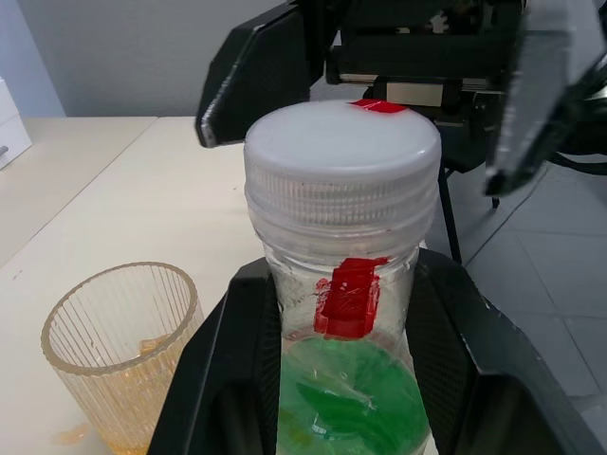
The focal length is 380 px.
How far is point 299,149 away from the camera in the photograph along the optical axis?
0.062m

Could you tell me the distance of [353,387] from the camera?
0.098 metres

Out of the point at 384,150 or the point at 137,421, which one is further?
the point at 137,421

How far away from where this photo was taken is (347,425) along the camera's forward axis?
10.2 centimetres

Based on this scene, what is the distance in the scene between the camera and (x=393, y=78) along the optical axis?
124 mm

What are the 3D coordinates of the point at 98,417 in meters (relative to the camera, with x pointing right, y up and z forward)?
(-0.097, -0.090, 0.177)

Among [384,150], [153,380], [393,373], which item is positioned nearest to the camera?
[384,150]

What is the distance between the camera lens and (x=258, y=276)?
0.078 metres

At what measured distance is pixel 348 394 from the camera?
0.327ft

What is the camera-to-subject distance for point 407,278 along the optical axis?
75 millimetres

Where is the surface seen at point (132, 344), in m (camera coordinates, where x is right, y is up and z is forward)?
(-0.097, -0.067, 0.214)

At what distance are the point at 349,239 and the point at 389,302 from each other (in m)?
0.020

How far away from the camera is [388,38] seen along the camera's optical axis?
0.117 meters

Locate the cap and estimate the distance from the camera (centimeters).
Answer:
(344, 156), 6.0 centimeters

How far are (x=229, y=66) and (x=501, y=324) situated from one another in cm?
7.5

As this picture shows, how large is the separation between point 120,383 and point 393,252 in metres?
0.147

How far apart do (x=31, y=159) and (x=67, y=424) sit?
0.443 metres

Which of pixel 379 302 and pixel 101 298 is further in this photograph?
pixel 101 298
